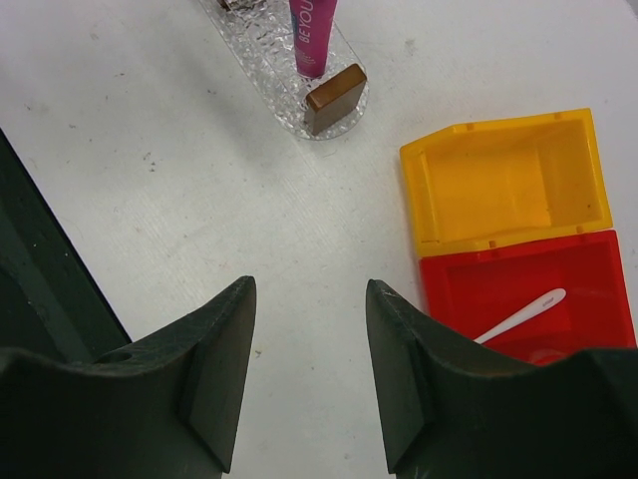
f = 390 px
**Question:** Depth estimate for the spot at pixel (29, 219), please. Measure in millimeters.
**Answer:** roughly 419 millimeters

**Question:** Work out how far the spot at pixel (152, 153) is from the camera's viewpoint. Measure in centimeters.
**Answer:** roughly 43.1 centimeters

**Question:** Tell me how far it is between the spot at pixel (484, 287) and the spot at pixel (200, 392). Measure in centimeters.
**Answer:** roughly 41.3 centimeters

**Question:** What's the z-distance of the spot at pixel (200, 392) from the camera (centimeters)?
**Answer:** roughly 7.8 centimeters

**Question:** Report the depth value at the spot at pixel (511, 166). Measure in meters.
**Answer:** roughly 0.447 meters

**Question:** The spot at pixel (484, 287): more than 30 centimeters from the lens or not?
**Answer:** yes

